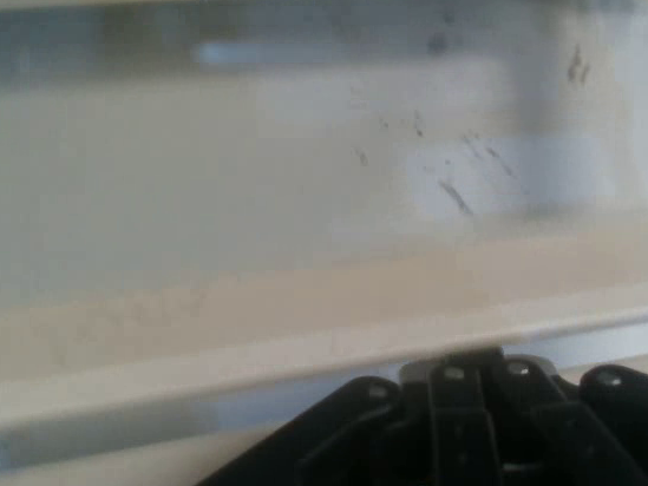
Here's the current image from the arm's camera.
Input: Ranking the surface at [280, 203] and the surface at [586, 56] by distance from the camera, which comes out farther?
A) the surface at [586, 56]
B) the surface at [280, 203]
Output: A) the surface at [586, 56]
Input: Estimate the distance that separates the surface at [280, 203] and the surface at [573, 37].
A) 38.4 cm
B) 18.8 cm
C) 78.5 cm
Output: B) 18.8 cm
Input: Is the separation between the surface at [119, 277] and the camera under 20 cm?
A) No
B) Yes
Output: A) No
